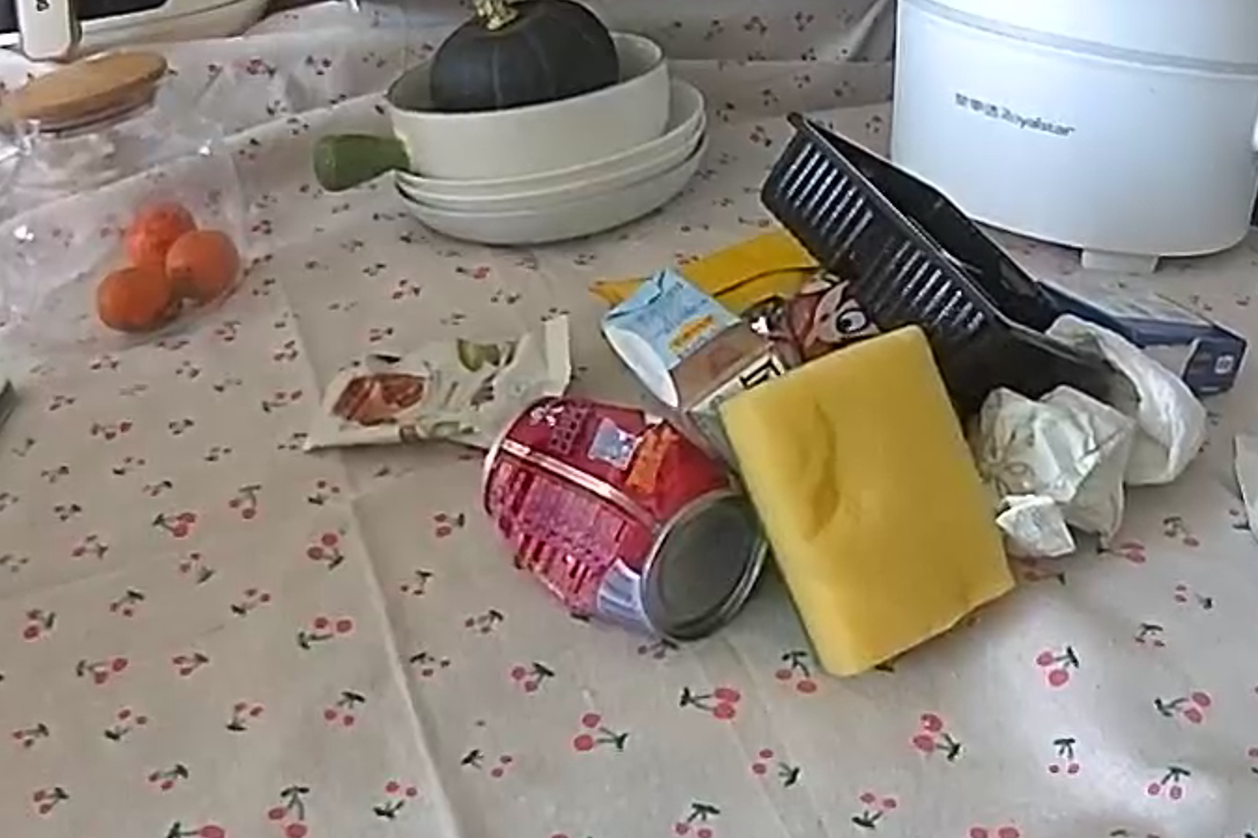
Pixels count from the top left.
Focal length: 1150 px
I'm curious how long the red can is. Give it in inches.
Looks like 3.7 in.
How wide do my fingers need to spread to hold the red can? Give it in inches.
Around 2.6 in, I'd say.
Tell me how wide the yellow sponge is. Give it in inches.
roughly 2.5 in
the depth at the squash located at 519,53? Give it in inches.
It's about 21.3 in away.
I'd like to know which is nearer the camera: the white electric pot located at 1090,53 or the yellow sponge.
The yellow sponge.
